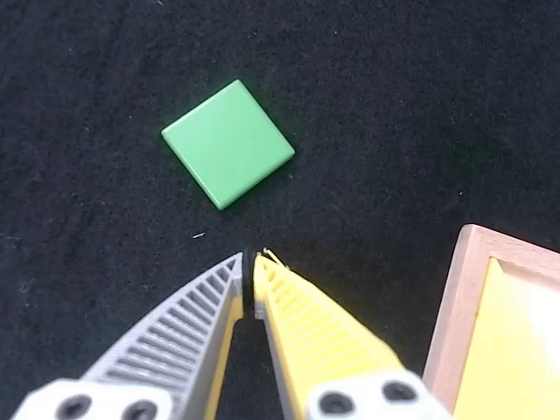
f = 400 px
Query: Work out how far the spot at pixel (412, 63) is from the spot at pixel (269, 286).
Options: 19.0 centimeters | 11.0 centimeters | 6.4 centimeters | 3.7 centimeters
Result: 11.0 centimeters
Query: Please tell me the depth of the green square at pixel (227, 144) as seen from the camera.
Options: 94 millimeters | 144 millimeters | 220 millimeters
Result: 144 millimeters
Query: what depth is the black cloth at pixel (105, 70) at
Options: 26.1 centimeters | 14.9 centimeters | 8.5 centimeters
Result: 14.9 centimeters
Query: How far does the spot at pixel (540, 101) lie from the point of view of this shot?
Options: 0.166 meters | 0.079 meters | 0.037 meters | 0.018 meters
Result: 0.166 meters
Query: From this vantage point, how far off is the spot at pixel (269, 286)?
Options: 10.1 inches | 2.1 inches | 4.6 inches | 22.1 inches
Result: 4.6 inches
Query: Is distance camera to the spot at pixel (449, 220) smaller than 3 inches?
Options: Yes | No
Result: No
